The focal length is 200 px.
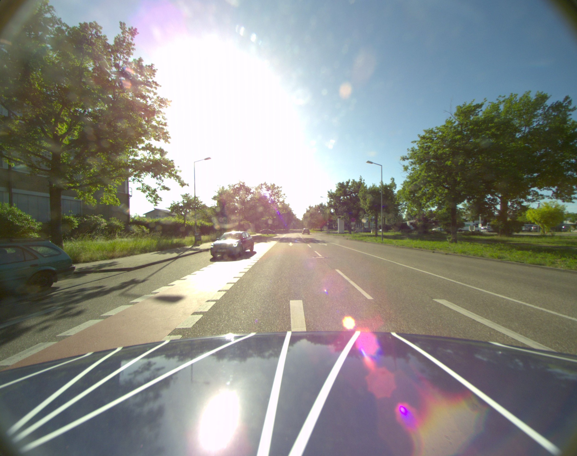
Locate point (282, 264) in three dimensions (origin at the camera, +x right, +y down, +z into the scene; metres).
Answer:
(-0.35, 1.57, 9.40)

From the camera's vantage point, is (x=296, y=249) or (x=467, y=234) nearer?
(x=296, y=249)

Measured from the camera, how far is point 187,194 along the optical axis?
22.7m

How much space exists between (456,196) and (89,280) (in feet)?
64.1

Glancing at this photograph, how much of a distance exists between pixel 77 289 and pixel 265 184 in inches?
1397

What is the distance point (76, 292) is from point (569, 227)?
29075mm

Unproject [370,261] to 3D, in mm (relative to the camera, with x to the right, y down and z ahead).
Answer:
(3966, 1548, 9960)

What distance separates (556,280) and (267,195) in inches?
1407

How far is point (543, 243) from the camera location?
15304mm

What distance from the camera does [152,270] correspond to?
8.93m

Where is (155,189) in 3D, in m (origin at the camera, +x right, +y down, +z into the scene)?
(-10.34, -3.13, 15.67)

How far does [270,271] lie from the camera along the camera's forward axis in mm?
7842

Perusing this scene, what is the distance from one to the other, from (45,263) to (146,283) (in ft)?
8.06

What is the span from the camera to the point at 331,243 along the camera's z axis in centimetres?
2188

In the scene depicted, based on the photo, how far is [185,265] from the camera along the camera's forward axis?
33.0 ft

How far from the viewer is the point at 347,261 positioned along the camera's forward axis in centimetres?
991

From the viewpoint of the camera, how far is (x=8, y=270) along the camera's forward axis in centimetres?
489

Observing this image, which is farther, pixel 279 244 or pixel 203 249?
pixel 279 244

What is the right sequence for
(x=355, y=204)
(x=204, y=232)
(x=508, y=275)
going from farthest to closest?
1. (x=355, y=204)
2. (x=204, y=232)
3. (x=508, y=275)

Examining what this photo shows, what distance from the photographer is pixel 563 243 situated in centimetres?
1458

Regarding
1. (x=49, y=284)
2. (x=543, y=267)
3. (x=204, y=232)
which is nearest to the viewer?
(x=49, y=284)

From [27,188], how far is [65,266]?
1689 centimetres

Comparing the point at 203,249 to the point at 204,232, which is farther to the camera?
the point at 204,232
